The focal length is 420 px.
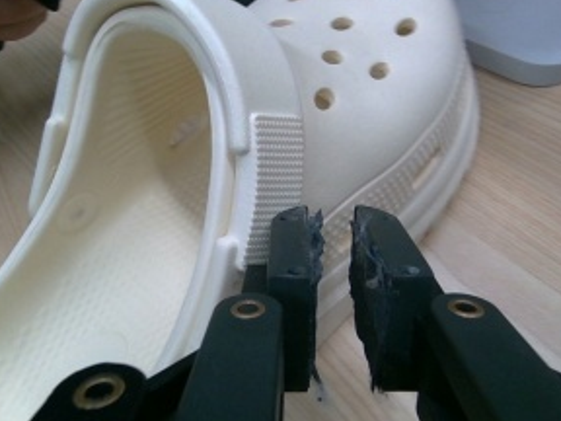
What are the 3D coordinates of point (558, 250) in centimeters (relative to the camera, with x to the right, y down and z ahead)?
(10.5, 1.5, 15.4)

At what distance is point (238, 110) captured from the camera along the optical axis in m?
0.09

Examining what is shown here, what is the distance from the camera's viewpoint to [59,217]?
0.17 metres

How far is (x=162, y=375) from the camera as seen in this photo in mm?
64

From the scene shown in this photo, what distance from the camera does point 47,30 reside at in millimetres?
314

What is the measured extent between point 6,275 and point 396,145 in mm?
157

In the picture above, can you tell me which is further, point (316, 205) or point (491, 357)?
point (316, 205)

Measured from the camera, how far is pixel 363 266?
88 millimetres

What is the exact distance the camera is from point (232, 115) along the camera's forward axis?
0.291ft

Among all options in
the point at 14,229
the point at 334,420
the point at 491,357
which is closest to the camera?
the point at 491,357

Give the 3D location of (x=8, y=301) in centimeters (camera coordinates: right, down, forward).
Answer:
(-10.9, 3.7, 17.3)

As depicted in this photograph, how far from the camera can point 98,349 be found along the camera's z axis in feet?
0.56

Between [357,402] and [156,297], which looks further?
[156,297]

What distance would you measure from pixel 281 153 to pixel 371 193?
44 mm

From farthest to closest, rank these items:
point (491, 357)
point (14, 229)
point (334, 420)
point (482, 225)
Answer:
point (14, 229), point (482, 225), point (334, 420), point (491, 357)

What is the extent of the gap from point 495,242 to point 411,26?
0.288ft

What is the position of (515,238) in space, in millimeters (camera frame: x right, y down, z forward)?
(91, 11, 160)

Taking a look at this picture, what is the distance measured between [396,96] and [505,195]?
0.248 feet

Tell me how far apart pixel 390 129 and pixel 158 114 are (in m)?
0.09

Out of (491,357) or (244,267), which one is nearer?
(491,357)

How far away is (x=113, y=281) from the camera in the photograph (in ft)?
0.60

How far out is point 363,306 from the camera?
8.6 centimetres

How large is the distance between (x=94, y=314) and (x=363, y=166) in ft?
0.42
